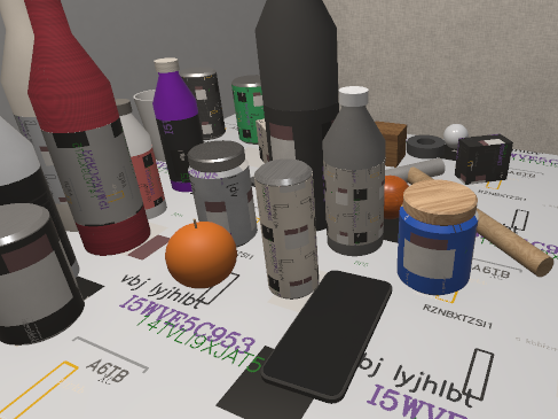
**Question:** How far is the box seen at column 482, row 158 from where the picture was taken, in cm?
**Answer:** 61.9 cm

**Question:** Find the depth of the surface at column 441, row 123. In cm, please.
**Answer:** 101.5 cm

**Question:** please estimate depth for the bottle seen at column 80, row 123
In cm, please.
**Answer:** 49.2 cm

